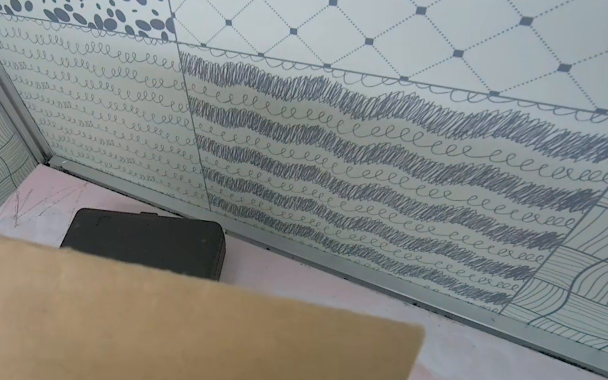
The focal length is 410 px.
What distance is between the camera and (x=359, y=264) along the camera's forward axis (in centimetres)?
60.9

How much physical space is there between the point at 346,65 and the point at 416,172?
0.13 metres

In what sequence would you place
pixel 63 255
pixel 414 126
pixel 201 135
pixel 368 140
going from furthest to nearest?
pixel 201 135 → pixel 368 140 → pixel 414 126 → pixel 63 255

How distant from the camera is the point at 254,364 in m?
0.08

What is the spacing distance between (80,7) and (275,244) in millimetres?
392

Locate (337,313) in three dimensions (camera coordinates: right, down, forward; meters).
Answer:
(0.006, 0.023, 0.083)

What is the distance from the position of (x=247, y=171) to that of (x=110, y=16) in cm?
24.4

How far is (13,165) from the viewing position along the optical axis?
2.281 ft

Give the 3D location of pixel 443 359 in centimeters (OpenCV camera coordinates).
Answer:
(15.5, 18.6, 51.9)

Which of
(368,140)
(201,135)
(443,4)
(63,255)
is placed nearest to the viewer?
(63,255)

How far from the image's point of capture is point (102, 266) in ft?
0.23

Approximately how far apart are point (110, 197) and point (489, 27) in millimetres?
559

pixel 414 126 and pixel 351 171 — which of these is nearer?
pixel 414 126

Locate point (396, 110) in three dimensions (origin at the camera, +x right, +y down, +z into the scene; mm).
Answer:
(78, -66, 435)

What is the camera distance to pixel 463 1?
0.36 m

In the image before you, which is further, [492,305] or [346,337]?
[492,305]

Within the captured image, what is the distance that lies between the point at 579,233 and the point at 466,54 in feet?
0.66

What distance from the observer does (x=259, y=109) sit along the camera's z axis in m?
0.49

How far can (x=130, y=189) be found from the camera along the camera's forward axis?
2.255 feet

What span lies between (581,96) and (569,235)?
14.1 centimetres

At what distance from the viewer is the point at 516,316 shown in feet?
1.86

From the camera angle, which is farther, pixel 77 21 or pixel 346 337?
pixel 77 21

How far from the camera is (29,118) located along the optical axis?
0.68 metres
